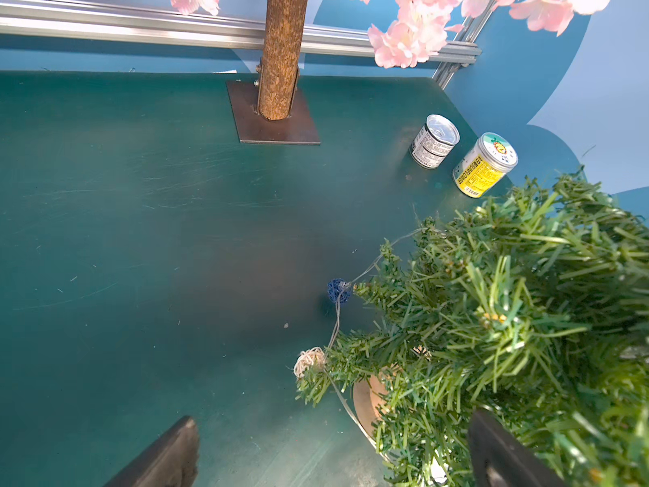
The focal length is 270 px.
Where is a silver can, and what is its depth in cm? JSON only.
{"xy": [437, 137], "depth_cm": 51.2}
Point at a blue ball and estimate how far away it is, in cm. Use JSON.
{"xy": [337, 286], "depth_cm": 37.0}
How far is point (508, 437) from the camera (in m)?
0.074
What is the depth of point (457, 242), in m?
0.153
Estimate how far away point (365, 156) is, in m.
0.510
